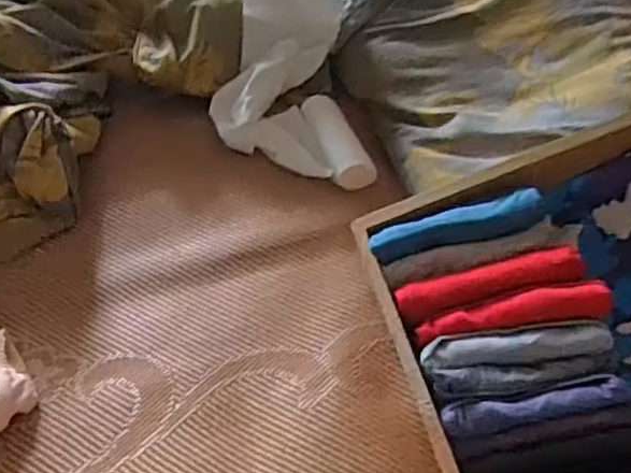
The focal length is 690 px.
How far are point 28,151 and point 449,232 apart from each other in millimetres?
441

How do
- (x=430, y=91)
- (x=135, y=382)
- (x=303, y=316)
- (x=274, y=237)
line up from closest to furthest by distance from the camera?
(x=135, y=382) → (x=303, y=316) → (x=274, y=237) → (x=430, y=91)

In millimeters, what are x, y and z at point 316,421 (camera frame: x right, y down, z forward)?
(0, 164, 605)

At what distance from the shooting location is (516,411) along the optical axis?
544 mm

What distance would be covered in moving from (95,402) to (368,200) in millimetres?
378

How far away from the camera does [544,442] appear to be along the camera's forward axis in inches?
21.13

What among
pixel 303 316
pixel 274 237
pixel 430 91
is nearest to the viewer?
pixel 303 316

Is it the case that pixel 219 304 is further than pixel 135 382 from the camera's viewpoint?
Yes

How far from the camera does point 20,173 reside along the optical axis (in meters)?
0.71

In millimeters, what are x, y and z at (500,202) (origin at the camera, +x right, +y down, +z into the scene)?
(157, -28, 636)

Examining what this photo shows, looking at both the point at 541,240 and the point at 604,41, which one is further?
the point at 604,41

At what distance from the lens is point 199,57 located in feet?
2.86

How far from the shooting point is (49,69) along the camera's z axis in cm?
82.1

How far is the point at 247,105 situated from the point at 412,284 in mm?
334

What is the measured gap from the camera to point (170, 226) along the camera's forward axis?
0.76 m

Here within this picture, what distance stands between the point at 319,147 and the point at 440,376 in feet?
1.16

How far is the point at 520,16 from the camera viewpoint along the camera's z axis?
0.87 metres

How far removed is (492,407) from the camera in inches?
21.54

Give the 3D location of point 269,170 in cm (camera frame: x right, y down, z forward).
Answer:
(-5.9, -7.9, 83.8)

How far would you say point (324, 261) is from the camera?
0.74 m

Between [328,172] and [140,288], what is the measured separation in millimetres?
254

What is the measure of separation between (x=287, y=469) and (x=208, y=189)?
360 mm

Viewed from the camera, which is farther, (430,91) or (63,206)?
(430,91)
